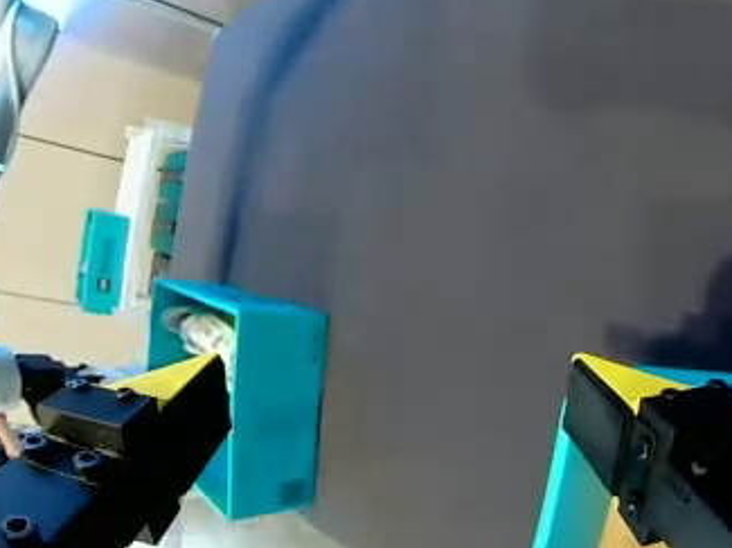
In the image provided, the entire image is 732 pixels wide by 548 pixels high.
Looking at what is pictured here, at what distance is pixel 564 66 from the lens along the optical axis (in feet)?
1.37

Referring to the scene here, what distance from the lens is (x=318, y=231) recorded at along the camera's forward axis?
0.69m

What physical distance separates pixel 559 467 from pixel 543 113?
0.34m

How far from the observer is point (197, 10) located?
81.89 inches

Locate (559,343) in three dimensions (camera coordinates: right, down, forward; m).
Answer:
(0.176, 0.070, 0.413)

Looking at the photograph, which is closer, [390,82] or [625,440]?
[625,440]

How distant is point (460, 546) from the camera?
471 mm

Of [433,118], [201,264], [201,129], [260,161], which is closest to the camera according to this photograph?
[433,118]

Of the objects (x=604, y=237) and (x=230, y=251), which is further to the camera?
(x=230, y=251)

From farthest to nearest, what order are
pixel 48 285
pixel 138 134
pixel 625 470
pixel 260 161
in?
pixel 48 285
pixel 138 134
pixel 260 161
pixel 625 470

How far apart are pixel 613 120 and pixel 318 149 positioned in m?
0.45

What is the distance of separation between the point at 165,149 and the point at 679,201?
1.95 metres

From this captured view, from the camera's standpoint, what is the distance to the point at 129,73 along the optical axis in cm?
199.2

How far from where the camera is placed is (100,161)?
2055mm

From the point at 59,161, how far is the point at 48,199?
0.20 m

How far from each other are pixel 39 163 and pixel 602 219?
2354 millimetres

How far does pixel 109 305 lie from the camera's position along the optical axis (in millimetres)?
1691

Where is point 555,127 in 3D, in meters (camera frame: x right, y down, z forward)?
(0.186, -0.139, 0.425)

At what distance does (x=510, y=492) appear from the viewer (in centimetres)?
43.5

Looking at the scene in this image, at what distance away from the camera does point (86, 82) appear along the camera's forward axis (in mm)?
1870

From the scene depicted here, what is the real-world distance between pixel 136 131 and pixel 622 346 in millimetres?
2098

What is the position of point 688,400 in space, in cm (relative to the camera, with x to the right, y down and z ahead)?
(5.8, 2.7, 7.2)

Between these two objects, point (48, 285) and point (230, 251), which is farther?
point (48, 285)
